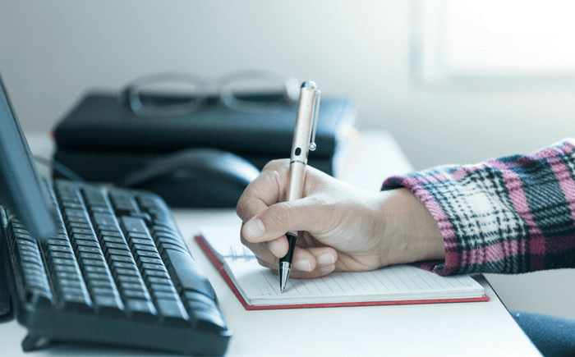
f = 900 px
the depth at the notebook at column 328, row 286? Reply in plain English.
511 millimetres or so.
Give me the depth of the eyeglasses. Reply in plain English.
About 825 millimetres from the camera.
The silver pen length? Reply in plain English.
I'd put the silver pen at 129 millimetres.
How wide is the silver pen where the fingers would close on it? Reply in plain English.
It measures about 10 millimetres.
